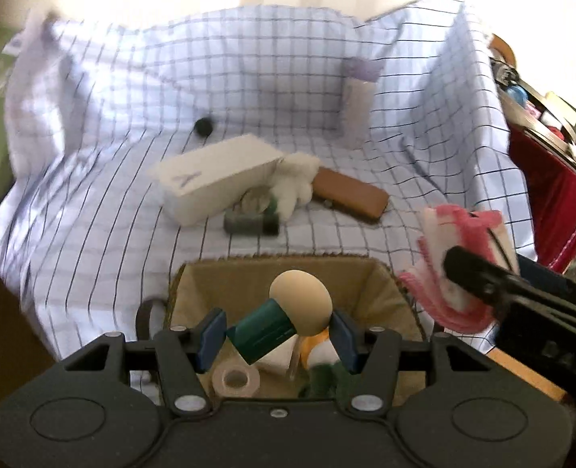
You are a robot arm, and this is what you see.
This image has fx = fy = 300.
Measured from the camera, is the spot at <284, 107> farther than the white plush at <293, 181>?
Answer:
yes
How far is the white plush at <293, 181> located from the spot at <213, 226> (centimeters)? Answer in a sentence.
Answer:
The white plush at <293, 181> and the spot at <213, 226> are 12.2 centimeters apart.
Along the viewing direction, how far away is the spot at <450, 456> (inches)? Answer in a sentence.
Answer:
The camera is separated from the spot at <450, 456> by 1.5 inches.
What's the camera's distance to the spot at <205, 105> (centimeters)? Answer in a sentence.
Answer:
The camera is separated from the spot at <205, 105> by 54.1 centimeters.
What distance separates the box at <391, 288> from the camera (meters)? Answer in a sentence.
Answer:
The distance between the lens and the box at <391, 288> is 0.303 meters.
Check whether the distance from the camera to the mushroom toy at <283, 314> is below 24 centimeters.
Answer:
yes
